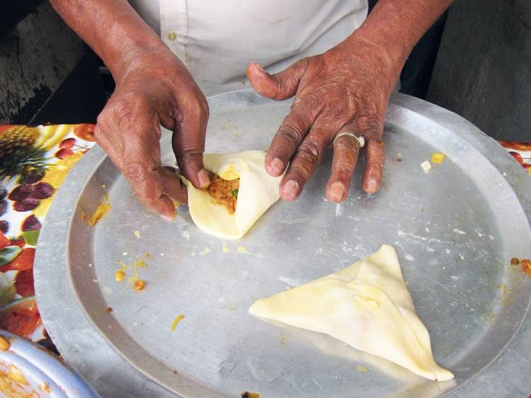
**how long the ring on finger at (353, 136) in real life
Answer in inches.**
Looks like 1.0 inches.

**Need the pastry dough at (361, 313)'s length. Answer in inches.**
Estimated 5.6 inches.

